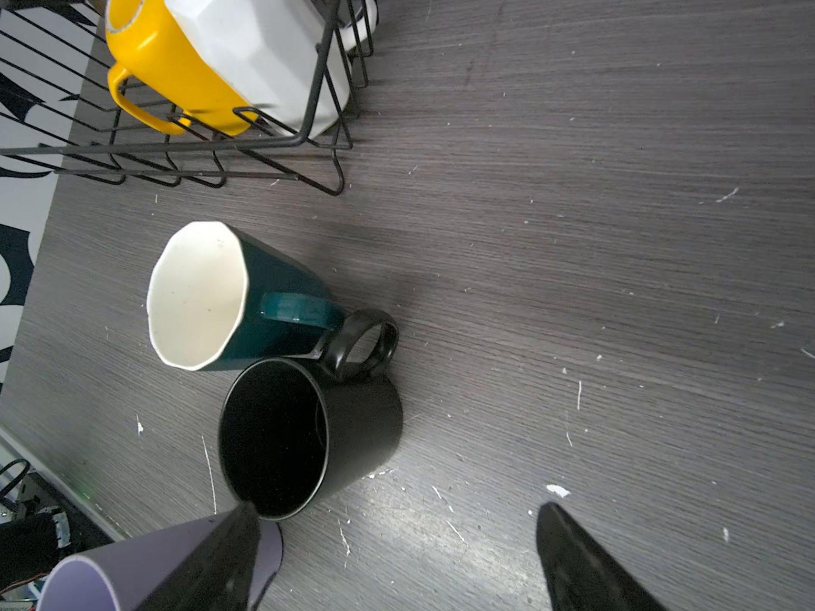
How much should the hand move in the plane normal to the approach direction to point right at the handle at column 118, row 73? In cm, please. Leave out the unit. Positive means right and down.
-22.2, -12.4
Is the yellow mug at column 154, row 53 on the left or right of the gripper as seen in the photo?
left
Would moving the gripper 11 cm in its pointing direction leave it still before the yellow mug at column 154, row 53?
Yes
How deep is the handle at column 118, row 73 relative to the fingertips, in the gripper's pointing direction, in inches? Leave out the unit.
10.2
